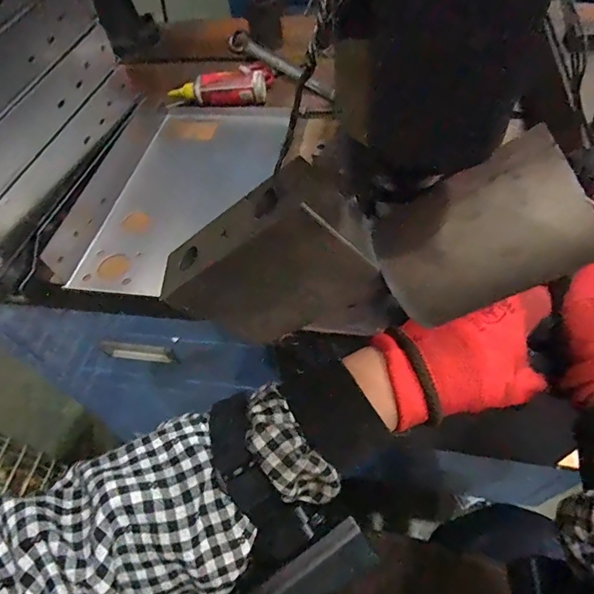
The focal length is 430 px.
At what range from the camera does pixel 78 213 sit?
0.457m

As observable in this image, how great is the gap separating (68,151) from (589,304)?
485 millimetres

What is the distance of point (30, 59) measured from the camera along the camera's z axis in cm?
39.4

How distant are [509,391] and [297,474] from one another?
0.391 ft

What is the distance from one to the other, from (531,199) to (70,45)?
48.8 centimetres

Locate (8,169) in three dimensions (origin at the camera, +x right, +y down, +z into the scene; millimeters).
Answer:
(-264, -117, 394)

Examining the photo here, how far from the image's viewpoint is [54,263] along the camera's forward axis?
42.8cm

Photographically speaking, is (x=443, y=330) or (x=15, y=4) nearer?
(x=443, y=330)

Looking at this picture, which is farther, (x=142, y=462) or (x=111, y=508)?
(x=142, y=462)

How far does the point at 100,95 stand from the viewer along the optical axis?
1.594 ft

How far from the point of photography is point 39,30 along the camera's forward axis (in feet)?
1.313

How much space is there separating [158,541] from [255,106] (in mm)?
541

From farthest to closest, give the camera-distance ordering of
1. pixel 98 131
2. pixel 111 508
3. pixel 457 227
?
1. pixel 98 131
2. pixel 111 508
3. pixel 457 227

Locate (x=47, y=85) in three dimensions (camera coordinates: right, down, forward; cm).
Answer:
(-24.1, -20.5, 41.8)

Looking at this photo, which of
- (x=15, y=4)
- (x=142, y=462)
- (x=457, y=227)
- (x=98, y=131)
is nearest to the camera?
(x=457, y=227)

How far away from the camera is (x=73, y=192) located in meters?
0.461

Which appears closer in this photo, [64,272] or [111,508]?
[111,508]

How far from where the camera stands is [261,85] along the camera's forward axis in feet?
1.919

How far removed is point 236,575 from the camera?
20.8 centimetres

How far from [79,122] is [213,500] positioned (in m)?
0.430

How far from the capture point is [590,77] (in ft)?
1.546

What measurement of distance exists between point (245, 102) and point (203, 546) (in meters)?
0.548

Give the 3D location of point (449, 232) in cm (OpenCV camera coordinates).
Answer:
(4.7, -2.0, 13.4)
